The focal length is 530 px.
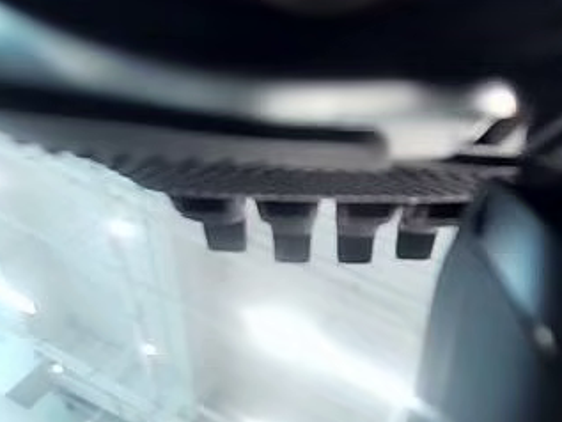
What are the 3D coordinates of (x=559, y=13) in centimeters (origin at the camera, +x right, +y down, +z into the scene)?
(2.4, -1.7, 4.6)

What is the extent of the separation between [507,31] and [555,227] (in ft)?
0.06

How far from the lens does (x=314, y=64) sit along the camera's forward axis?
53 mm

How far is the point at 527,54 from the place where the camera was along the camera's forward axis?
0.05 metres

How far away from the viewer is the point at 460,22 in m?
0.05

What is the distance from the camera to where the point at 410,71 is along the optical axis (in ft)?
0.17

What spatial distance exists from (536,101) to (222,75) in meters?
0.03

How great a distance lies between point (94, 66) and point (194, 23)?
0.42 inches

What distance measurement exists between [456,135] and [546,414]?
3.0cm

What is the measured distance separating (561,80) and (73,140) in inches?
2.02

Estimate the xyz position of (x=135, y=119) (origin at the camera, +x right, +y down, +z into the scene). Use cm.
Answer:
(-1.5, -0.9, 5.8)

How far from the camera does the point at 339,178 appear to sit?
0.227ft

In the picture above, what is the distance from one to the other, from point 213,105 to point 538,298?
37 mm

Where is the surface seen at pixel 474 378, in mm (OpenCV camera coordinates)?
(20, 18, 52)

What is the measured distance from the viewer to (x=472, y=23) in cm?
4.8

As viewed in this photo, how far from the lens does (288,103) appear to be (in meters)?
0.06

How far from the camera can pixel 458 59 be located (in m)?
0.05

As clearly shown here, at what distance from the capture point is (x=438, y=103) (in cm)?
5.4
